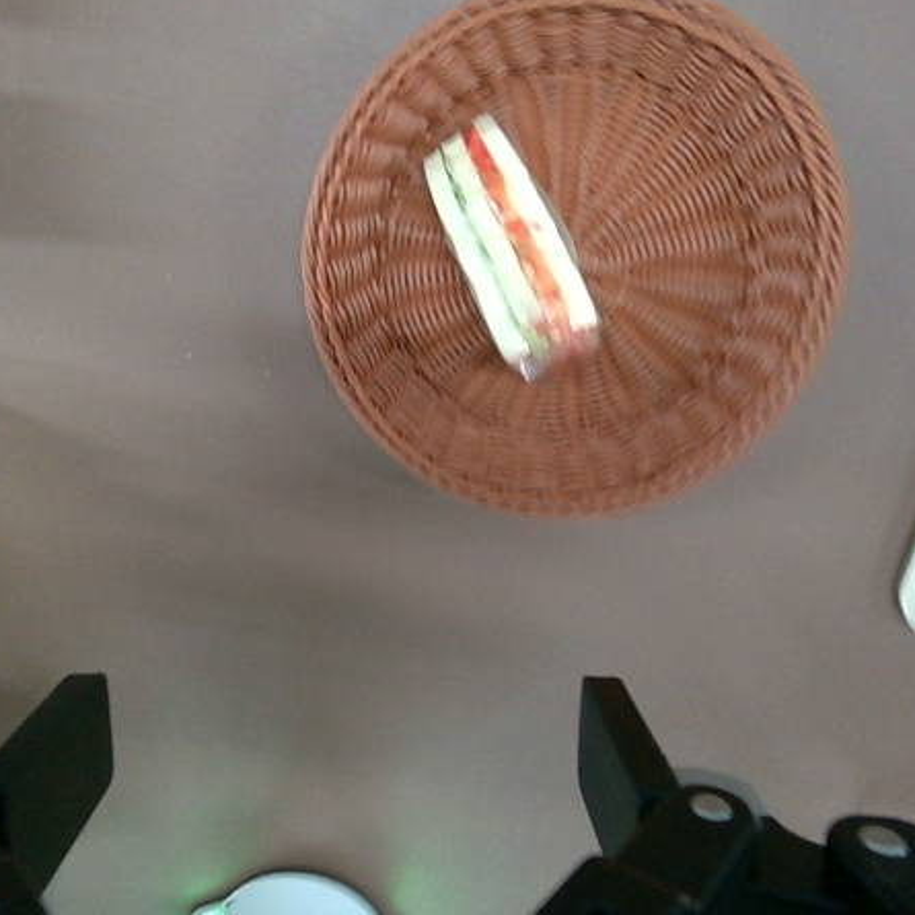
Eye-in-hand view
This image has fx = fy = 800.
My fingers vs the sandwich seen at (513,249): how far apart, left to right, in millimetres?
Right: 64 millimetres.
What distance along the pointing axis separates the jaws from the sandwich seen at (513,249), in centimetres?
25.0 centimetres.
